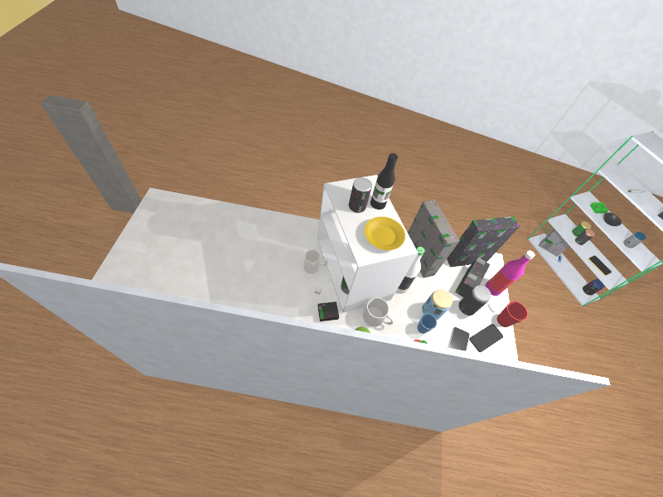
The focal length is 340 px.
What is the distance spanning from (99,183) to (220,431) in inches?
74.26

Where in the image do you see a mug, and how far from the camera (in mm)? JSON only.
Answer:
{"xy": [377, 311], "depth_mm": 1463}

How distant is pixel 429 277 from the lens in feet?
5.213

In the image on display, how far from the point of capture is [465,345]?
1415 mm

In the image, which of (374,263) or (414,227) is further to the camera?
(414,227)

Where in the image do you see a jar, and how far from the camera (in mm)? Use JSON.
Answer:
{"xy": [437, 303], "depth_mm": 1367}

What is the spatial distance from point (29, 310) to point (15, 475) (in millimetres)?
948

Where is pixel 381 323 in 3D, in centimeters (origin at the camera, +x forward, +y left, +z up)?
(142.6, -20.9, -31.3)

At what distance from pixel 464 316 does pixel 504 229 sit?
405mm

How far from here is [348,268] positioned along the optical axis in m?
1.341

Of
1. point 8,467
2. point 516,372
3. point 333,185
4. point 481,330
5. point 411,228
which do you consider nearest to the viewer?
point 516,372

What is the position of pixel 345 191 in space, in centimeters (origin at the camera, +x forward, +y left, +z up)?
(130.8, -5.2, 21.7)

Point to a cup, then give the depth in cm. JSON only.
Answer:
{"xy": [515, 311], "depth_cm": 147.0}

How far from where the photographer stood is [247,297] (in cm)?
144.0

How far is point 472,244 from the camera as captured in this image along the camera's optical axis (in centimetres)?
148.0

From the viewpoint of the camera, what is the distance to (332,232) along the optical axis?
1.431 metres

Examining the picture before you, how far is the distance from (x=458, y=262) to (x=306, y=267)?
71.5cm

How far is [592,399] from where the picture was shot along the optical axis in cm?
224.4

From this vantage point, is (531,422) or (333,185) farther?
(531,422)

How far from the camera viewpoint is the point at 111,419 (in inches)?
75.15
